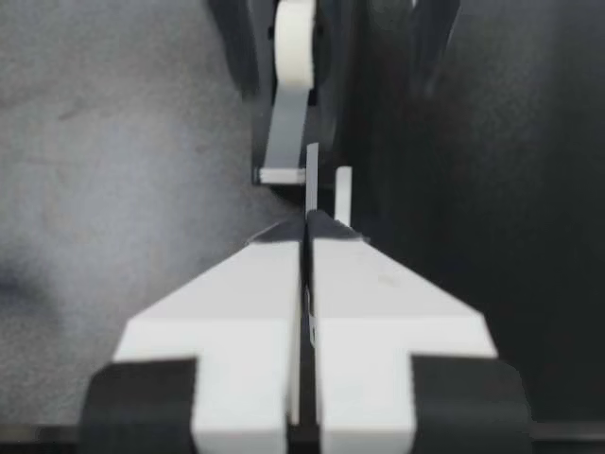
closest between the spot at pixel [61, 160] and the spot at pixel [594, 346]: The spot at pixel [594, 346]
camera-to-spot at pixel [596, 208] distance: 36.6 cm
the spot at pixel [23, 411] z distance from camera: 39.7 cm
